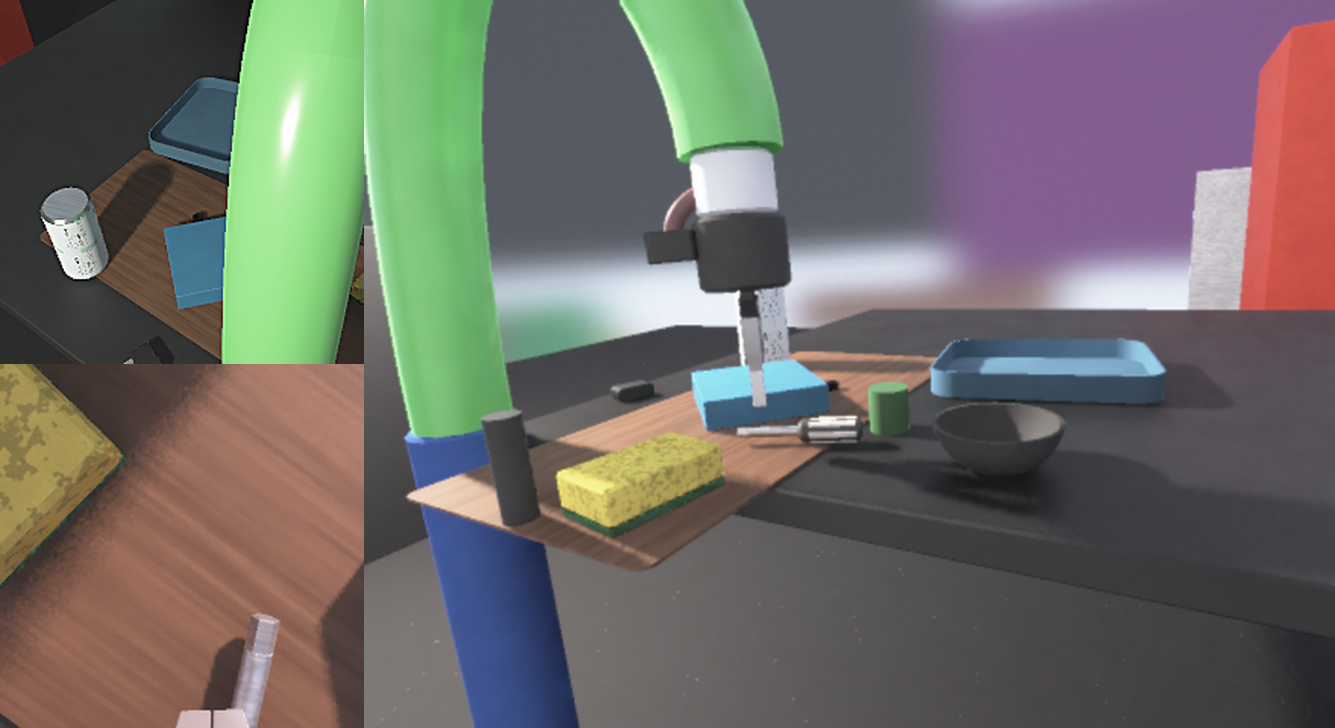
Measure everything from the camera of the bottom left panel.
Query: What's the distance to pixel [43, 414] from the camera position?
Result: Estimated at 124 mm.
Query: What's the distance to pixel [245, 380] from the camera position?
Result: Estimated at 149 mm.
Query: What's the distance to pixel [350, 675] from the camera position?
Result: Estimated at 153 mm.
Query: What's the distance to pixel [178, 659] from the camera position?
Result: Estimated at 157 mm.
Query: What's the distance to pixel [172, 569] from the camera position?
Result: Estimated at 155 mm.
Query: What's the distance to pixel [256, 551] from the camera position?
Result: Estimated at 152 mm.
